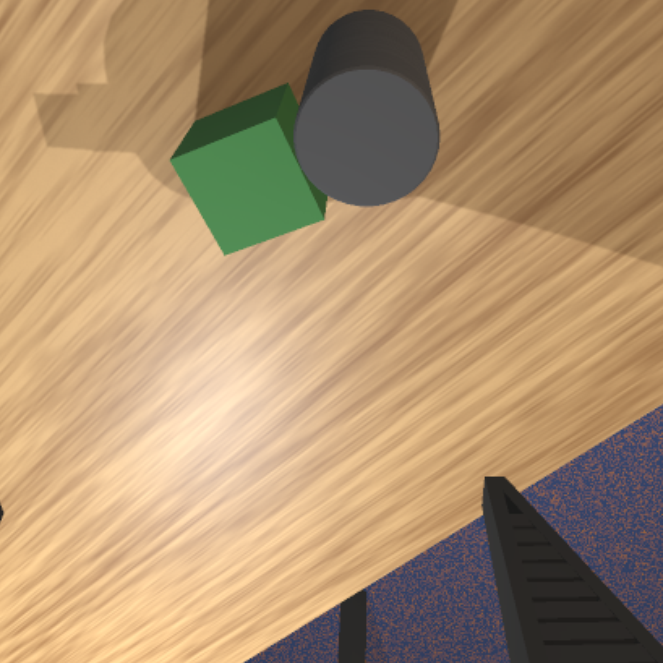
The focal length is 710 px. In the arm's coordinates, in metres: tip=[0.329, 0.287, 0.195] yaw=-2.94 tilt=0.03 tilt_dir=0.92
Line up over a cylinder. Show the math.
Cylinder: pixel (367, 112)
Going straight down, the gripper lands at: (295, 224)
Gap right in the picture ~ 0.025 m
Gap up in the picture ~ 0.048 m
Picture right, in the arm's axes = (cos(yaw), sin(yaw)) = (cos(-2.94), sin(-2.94)) = (-0.980, -0.200)
Picture up, in the arm's axes = (-sin(yaw), cos(yaw)) = (0.200, -0.980)
Move = gap right * picture right + gap up * picture up = 0.025 * (-0.980, -0.200) + 0.048 * (0.200, -0.980) = (-0.015, -0.052) m
Goal = tip + move = (0.329, 0.287) + (-0.015, -0.052) = (0.314, 0.235) m
Distance to move = sqrt((-0.015)**2 + (-0.052)**2) = 0.054 m
Lined up before the move (within 0.02 m)? 0.054 >= 0.02, so no
